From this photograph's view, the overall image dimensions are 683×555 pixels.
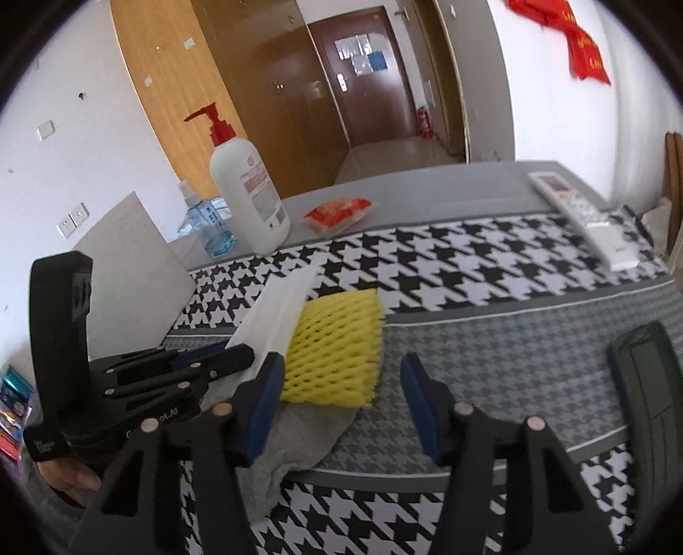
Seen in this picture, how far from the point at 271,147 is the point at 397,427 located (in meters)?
1.600

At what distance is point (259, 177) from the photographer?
0.894 ft

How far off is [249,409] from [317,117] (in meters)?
2.770

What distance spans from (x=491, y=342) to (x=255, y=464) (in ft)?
0.542

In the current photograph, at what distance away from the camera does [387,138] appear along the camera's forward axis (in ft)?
10.408

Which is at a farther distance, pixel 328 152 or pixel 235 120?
pixel 328 152

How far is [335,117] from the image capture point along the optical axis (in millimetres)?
2846

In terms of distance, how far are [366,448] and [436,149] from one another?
3.110m

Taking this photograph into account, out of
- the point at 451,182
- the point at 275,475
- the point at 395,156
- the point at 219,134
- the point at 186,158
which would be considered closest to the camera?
the point at 275,475

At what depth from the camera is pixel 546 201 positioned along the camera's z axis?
0.232m

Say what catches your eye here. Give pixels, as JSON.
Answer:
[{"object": "yellow foam net", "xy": [335, 352]}]

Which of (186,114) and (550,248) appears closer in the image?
(550,248)

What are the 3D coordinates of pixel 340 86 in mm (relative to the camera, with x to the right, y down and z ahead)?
(-25, -2711, 2697)

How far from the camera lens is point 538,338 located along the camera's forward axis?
0.138 metres

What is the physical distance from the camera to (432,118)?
8.599ft

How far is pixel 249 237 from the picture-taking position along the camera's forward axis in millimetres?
298

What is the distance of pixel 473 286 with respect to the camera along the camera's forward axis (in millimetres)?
188

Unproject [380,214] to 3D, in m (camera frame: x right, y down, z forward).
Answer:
(0.046, -0.091, 0.301)
